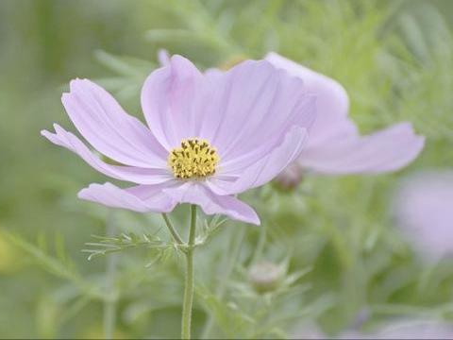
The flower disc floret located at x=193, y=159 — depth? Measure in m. About 0.552 m.
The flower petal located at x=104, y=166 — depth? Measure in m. About 0.526 m.
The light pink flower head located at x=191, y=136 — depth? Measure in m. About 0.561 m.
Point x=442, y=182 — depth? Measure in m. About 0.753 m.
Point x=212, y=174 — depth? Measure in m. About 0.555 m.
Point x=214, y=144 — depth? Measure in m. About 0.561 m.
